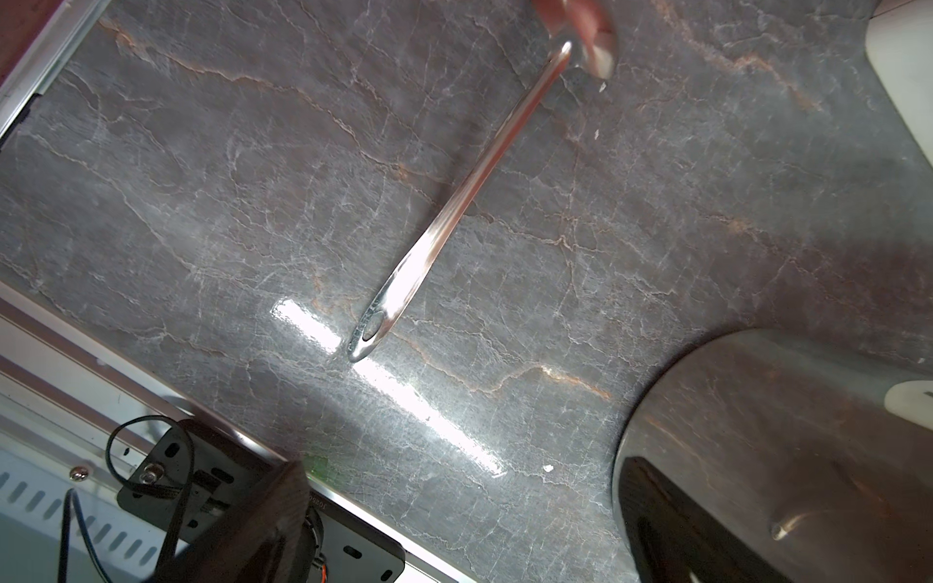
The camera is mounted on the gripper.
Operator: the spoon at (459, 202) relative to the jaws, all three axes please
[inches]
Robot: left: 0.1, then up: 1.4, then forward: 6.5
